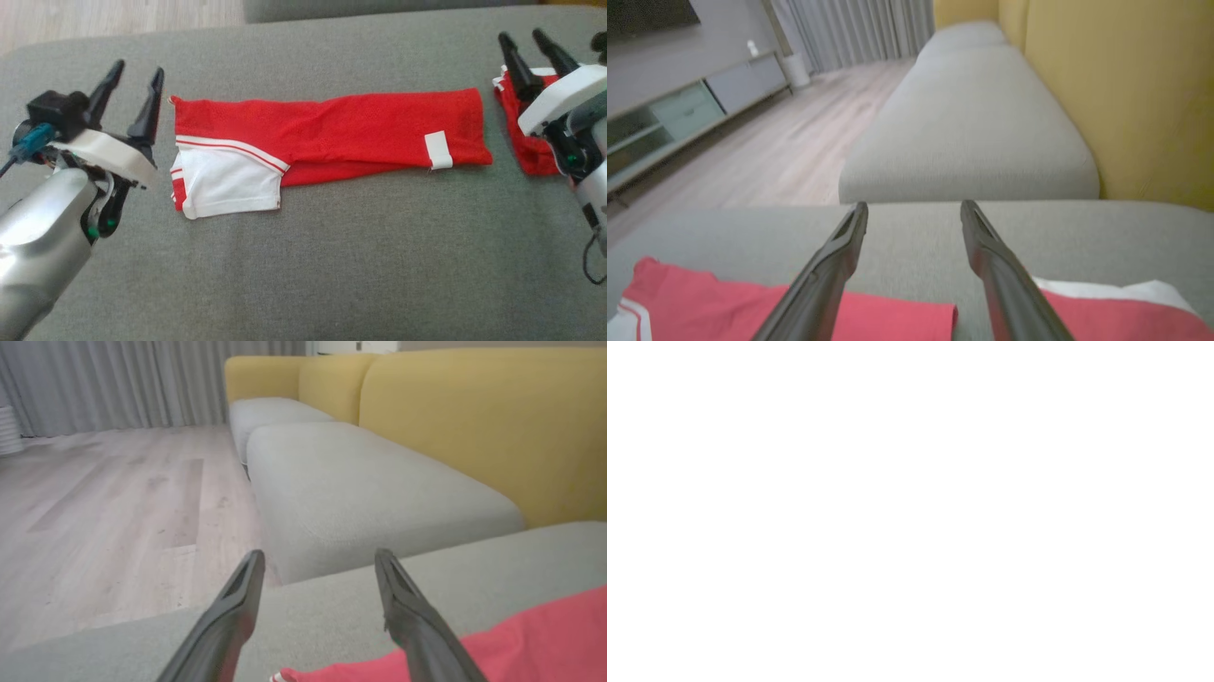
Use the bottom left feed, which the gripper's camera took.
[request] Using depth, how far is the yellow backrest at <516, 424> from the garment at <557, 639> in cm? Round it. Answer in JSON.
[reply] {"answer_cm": 65}
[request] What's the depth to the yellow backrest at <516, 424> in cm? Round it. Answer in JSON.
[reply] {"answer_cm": 69}
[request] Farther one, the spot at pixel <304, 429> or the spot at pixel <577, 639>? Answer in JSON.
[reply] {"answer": "spot at pixel <304, 429>"}
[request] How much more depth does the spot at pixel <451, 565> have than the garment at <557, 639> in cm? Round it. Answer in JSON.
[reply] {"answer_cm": 16}
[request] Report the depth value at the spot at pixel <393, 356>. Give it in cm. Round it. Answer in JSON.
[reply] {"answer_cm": 130}
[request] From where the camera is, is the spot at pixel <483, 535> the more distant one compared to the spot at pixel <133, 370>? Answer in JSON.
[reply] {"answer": false}
